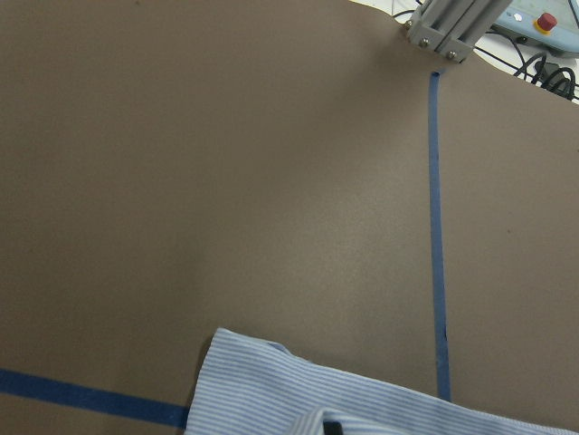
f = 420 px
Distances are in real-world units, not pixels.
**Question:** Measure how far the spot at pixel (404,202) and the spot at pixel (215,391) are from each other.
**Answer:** About 20.3cm.

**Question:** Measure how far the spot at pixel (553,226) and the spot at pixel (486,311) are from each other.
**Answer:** About 13.3cm.

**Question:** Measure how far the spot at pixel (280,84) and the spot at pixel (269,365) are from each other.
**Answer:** About 22.7cm.

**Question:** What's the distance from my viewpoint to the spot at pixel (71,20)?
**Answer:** Around 31.3cm.

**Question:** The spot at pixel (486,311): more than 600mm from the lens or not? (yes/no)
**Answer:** no

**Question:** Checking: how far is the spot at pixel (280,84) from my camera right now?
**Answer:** Estimated at 35.4cm.

